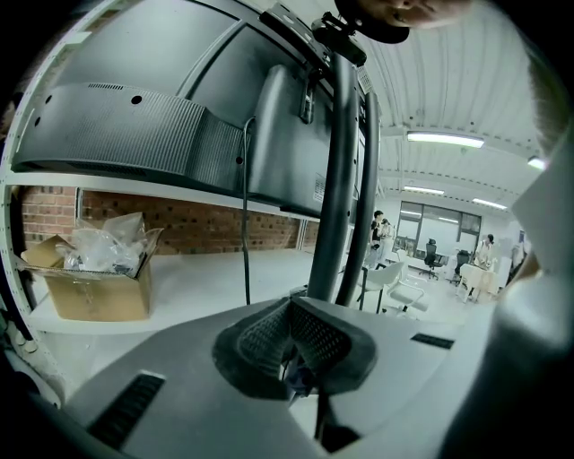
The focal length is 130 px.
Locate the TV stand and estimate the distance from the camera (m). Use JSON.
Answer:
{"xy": [343, 161], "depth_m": 0.199}

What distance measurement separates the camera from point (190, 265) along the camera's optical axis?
71.0 cm

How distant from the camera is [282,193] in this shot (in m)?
0.222

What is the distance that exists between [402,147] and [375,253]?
2.412 m

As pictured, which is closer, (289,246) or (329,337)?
(329,337)

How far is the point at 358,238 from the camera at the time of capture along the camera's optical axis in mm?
371

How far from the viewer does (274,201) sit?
22.3cm

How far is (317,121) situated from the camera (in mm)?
264

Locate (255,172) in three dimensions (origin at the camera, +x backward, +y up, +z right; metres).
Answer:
(-0.191, 0.087, -0.048)

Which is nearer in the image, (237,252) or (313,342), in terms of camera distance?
(313,342)

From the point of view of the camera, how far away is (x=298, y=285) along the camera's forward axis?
0.829m

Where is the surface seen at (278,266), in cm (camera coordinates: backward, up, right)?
(-106.5, -28.8, -6.9)

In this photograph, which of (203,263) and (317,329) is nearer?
(317,329)

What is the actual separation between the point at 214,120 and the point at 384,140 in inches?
126.94

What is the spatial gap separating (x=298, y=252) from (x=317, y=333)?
60.70 inches

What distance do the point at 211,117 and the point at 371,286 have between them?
64.92 inches

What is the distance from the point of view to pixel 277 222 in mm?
1470

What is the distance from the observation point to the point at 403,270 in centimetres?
114.9
